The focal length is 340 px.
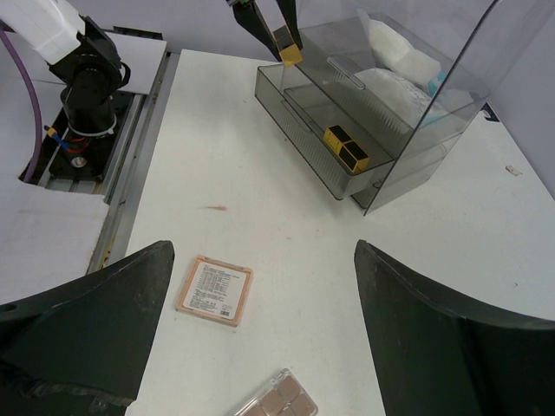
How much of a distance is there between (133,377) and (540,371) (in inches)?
4.35

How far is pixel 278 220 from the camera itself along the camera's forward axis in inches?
18.75

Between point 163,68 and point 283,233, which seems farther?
point 163,68

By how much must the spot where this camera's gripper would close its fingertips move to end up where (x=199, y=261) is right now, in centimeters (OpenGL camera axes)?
(-8.8, -4.1, -25.8)

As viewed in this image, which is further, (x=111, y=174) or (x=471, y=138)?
(x=471, y=138)

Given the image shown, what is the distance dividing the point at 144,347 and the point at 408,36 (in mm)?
536

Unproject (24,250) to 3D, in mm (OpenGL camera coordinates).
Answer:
(-292, -44, -387)

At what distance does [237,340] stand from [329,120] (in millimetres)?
334

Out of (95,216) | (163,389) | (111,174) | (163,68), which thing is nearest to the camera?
(163,389)

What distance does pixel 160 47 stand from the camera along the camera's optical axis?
690mm

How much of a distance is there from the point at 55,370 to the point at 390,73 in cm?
48.8

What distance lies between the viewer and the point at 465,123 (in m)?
0.47

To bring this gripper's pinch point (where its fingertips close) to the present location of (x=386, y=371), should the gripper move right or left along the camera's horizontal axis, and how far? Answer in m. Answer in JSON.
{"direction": "right", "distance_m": 0.041}

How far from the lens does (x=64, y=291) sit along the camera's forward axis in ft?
0.29

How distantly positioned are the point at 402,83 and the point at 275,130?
0.751 feet

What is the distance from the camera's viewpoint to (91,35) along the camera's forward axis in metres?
0.41

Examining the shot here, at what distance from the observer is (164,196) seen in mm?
469

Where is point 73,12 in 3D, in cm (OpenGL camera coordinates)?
(-24.4, 23.9, -40.1)

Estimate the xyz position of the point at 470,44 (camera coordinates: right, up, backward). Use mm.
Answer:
(178, 156, -311)

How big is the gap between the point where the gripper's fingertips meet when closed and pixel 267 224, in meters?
0.32

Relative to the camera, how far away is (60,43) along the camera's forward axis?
0.39 metres

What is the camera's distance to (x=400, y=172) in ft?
1.51

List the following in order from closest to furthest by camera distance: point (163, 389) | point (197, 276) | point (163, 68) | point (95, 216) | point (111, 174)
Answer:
point (163, 389) < point (197, 276) < point (95, 216) < point (111, 174) < point (163, 68)

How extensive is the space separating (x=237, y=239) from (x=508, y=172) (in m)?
0.54

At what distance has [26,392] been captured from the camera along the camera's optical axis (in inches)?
2.61

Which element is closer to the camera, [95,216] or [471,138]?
[95,216]

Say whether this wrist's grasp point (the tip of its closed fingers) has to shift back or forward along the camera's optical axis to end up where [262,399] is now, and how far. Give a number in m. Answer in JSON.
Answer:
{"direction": "forward", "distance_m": 0.179}
